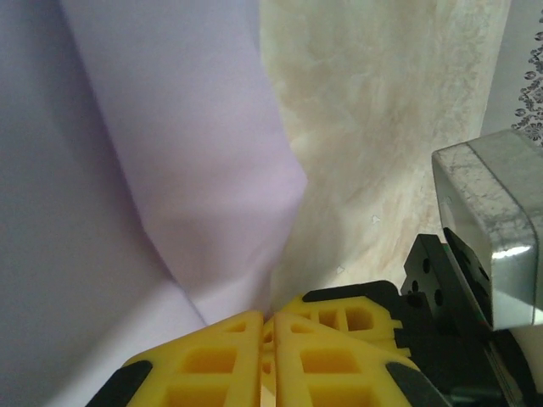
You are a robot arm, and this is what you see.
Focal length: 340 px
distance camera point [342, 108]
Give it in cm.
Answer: 16.1
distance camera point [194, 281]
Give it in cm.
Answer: 11.0
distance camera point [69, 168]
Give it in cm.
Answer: 7.2
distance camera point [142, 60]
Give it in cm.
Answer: 7.9
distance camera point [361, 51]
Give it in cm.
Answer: 16.2
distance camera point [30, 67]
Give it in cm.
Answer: 6.2
